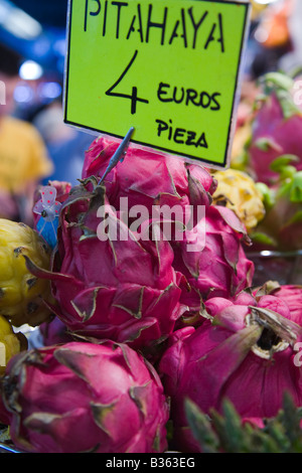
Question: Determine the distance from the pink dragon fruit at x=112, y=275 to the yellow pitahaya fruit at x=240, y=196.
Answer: 222 mm

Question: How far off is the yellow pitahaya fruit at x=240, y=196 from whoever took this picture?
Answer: 648 mm

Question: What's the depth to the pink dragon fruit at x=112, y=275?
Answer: 462 mm

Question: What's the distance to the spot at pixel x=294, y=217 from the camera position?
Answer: 683 mm

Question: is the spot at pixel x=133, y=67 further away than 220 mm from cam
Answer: Yes

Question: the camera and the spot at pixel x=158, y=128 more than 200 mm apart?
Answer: Yes

